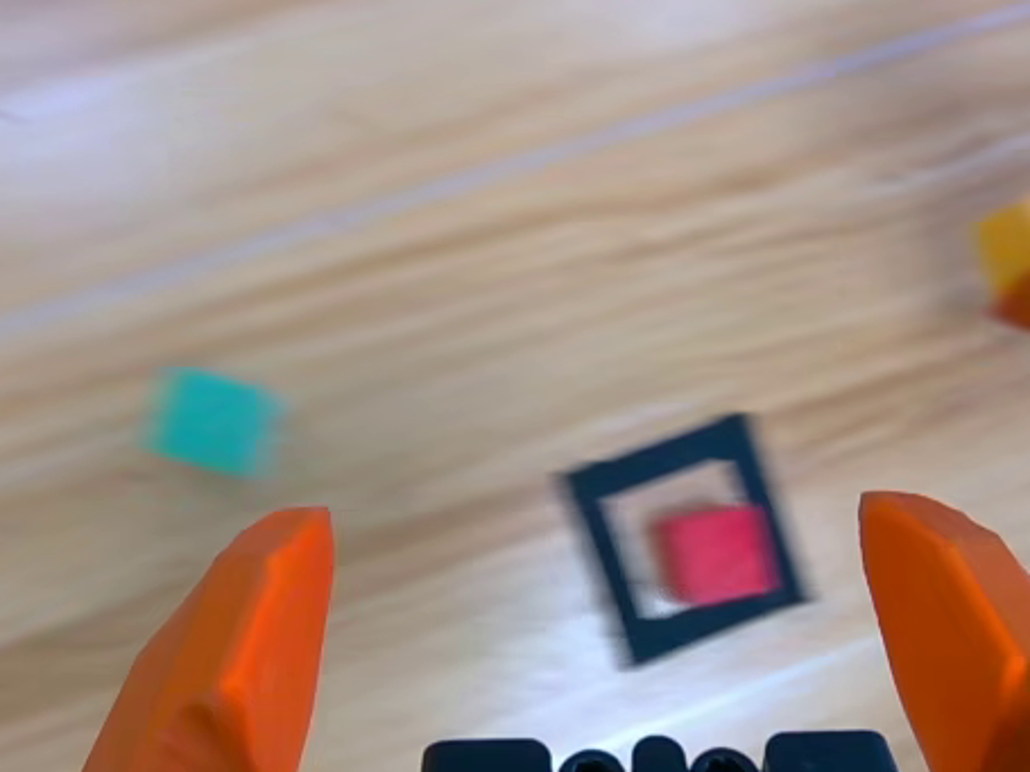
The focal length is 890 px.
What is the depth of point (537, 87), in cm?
44.1
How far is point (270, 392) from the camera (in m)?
0.43
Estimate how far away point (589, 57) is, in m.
0.44
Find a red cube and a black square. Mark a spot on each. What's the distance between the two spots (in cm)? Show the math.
Red cube: at (714, 553), depth ≈ 42.6 cm
Black square: at (723, 440), depth ≈ 44.4 cm
Offset across the image ≈ 5.5 cm
Depth offset = 44.4 - 42.6 = 1.8 cm
Straight-line distance = √(offset across the image² + depth offset²) = √(5.5² + 1.8²) = 5.8 cm
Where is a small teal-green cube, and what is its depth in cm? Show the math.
Position in the image: (216, 419)
Edge pixels: (204, 468), (228, 376)
Size in pixels = √((228 - 204)² + (468 - 376)²) = 95 px
Actual size ≈ 4.1 cm
Depth = focal length × actual size / size in pixels = 890 × 4.1 / 95 = 38.4 cm
